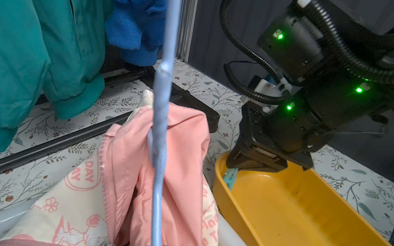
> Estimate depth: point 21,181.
30.5 cm
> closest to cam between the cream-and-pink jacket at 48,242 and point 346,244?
The cream-and-pink jacket at 48,242
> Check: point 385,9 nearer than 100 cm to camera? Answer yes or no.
Yes
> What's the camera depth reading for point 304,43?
22.0 cm
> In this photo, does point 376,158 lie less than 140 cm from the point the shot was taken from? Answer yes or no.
Yes
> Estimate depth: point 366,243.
33.6 cm
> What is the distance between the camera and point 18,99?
17.2 cm
